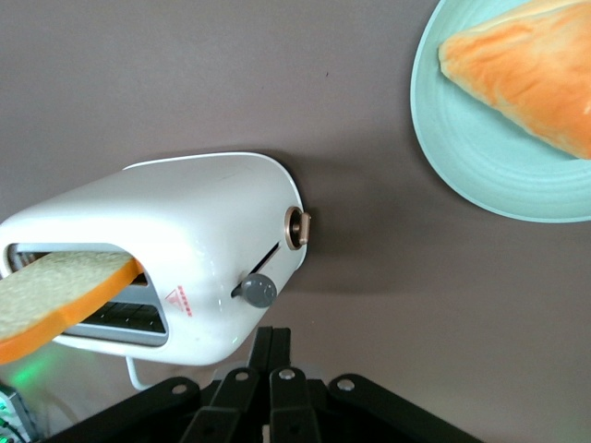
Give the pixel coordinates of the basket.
The camera can't see the basket from here.
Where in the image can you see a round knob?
(296,228)
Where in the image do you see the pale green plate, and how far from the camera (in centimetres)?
(462,166), 28 centimeters
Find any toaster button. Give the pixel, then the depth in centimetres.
(258,290), 23 centimeters
